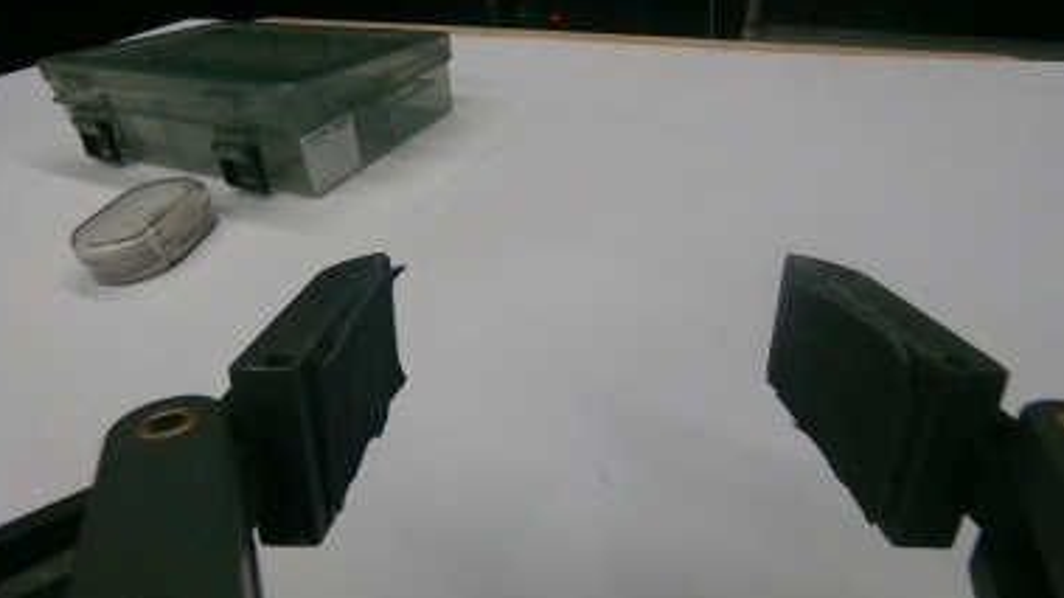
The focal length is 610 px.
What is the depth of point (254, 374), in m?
0.067
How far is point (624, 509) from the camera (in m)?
0.150
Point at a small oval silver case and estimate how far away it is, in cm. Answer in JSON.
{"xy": [133, 240], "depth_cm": 24.2}
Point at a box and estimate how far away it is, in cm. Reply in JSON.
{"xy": [270, 105], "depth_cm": 27.2}
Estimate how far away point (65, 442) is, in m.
0.180
